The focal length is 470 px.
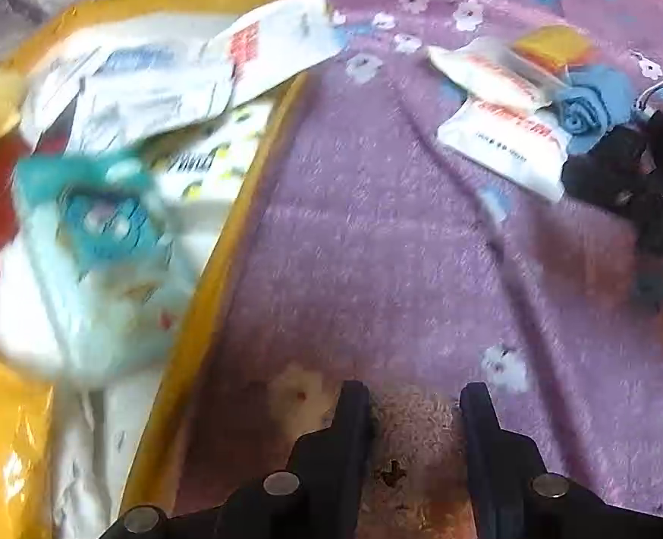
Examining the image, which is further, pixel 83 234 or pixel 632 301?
pixel 632 301

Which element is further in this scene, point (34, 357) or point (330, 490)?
point (34, 357)

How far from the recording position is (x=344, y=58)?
26.1cm

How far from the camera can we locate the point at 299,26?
0.200m

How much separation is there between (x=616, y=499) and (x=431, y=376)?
91 mm

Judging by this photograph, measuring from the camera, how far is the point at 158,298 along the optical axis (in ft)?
0.461

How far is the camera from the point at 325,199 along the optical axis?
0.690 ft

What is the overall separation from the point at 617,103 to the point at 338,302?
0.626 feet

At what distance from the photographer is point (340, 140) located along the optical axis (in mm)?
230

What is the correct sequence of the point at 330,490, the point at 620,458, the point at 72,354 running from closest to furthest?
the point at 330,490 < the point at 72,354 < the point at 620,458

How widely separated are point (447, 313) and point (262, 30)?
6.26 inches

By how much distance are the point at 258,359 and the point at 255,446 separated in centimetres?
3.3

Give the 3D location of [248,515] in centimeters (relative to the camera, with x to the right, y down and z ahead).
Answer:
(-1.6, 4.1, 7.1)

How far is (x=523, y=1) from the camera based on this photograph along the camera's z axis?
32.7 cm

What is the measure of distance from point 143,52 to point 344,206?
0.446 feet

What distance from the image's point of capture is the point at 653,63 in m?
0.298

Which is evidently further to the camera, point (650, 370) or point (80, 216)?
point (650, 370)

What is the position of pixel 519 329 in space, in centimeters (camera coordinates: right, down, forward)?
(7.7, 2.5, 18.1)

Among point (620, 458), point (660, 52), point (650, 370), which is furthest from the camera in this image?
point (660, 52)

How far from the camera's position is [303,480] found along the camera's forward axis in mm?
82

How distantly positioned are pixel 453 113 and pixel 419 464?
19.4 centimetres

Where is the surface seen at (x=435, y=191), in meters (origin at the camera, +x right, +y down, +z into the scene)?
(0.049, -0.037, 0.216)

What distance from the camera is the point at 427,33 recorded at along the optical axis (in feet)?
0.916
